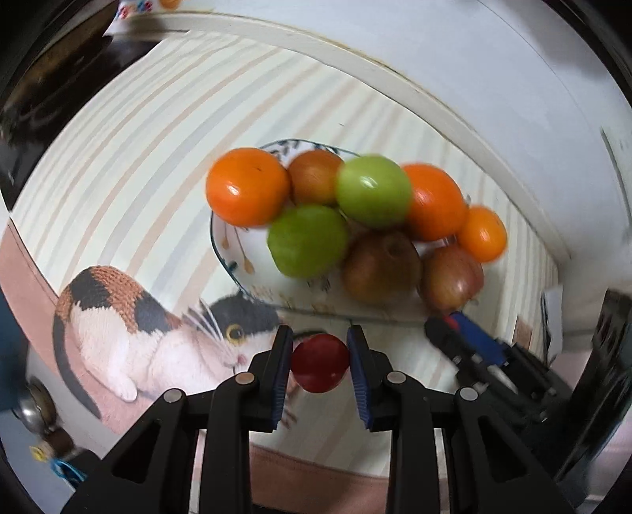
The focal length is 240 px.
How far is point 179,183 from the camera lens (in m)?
0.203

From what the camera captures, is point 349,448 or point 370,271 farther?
point 349,448

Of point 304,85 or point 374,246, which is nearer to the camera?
point 374,246

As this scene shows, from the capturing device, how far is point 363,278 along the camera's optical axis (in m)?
0.173

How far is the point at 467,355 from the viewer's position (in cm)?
12.3

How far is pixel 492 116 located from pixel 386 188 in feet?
0.998

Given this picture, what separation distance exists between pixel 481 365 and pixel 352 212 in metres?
0.130

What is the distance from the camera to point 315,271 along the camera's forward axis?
6.77 inches

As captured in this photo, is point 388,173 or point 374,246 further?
point 374,246

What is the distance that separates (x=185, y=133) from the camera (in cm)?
21.3

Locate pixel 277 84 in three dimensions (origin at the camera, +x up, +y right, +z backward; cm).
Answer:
(25.1, -5.5, -25.8)

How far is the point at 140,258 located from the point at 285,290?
142mm

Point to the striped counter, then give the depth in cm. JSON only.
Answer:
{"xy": [130, 159], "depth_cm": 19.1}

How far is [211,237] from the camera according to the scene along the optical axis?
173mm

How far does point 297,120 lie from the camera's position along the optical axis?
0.251 meters

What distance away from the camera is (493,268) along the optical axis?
11.37 inches

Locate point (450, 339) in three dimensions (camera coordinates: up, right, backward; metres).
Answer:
(-0.047, 0.088, -0.138)

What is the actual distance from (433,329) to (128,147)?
14.04 inches
